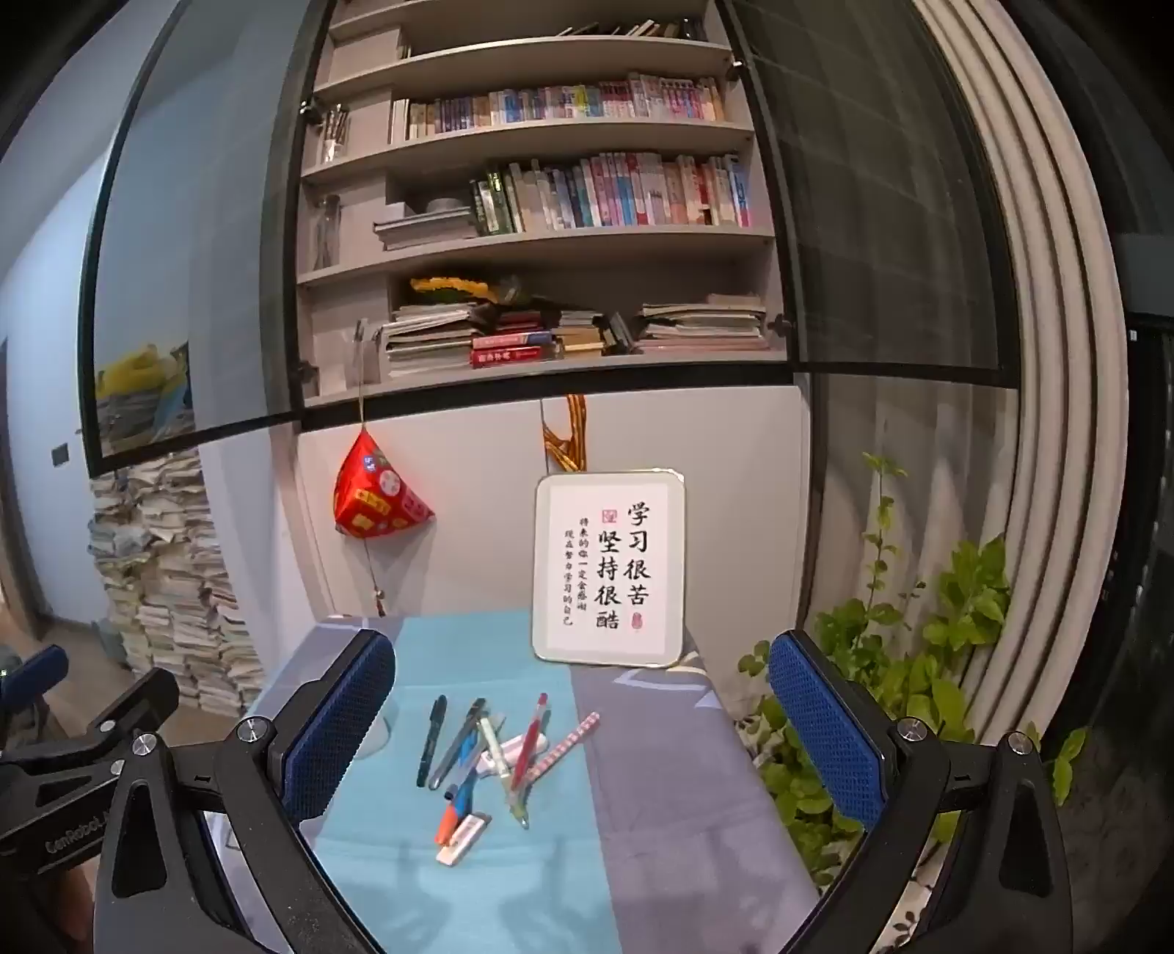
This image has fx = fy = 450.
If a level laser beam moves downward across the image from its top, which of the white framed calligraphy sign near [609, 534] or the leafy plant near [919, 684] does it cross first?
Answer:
the white framed calligraphy sign
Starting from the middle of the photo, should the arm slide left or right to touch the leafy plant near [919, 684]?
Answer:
right
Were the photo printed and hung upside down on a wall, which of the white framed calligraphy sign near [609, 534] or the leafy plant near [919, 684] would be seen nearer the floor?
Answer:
the white framed calligraphy sign
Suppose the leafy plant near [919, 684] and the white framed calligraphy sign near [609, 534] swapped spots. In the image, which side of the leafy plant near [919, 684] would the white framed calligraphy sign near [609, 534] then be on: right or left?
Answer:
right
